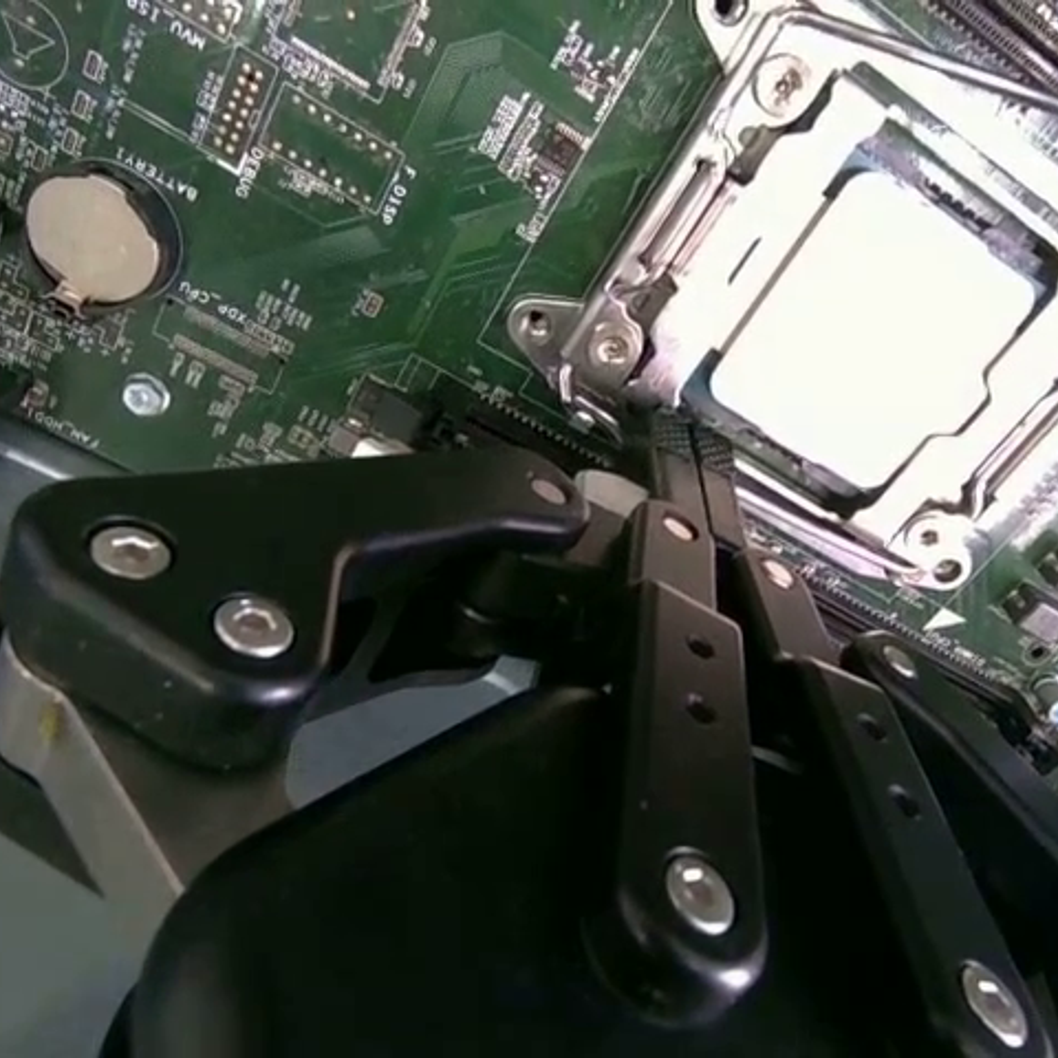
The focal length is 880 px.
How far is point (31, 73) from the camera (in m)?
0.129
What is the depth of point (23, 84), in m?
0.129
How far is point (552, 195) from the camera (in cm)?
13.8
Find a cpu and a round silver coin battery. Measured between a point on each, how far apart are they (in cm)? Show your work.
Cpu: pixel (878, 331), depth ≈ 14.1 cm
Round silver coin battery: pixel (91, 234), depth ≈ 13.4 cm
Gap across the image ≈ 12.5 cm
Depth gap = 14.1 − 13.4 = 0.7 cm
Straight-line distance = √(gap across the image² + depth gap²) = √(12.5² + 0.7²) = 12.5 cm
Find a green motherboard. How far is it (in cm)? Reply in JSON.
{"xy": [406, 199], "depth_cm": 13.8}
